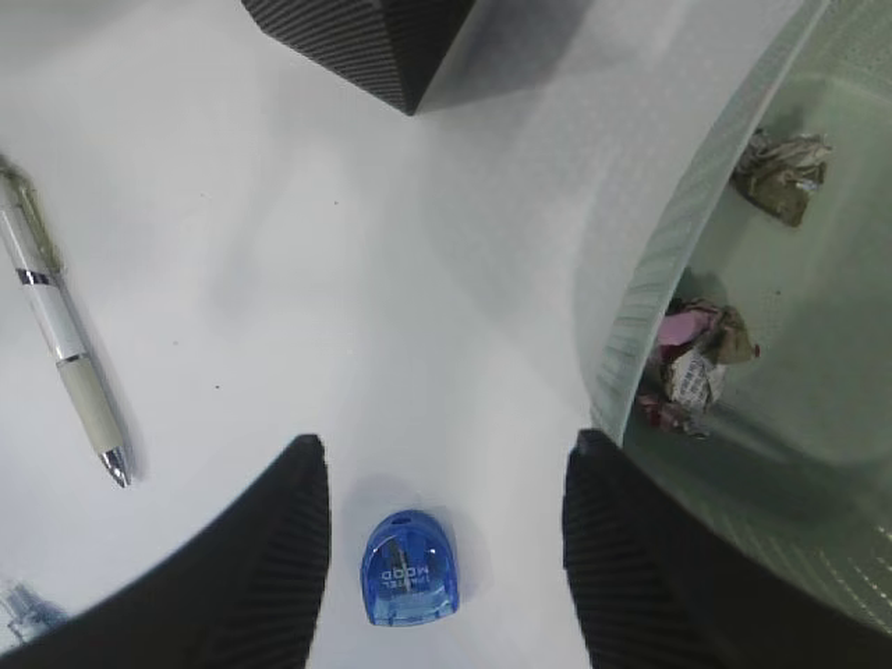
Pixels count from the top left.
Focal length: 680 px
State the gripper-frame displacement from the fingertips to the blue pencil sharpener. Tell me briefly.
11 mm to the left, 128 mm down and 97 mm forward.
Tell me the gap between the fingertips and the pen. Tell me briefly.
roughly 224 mm
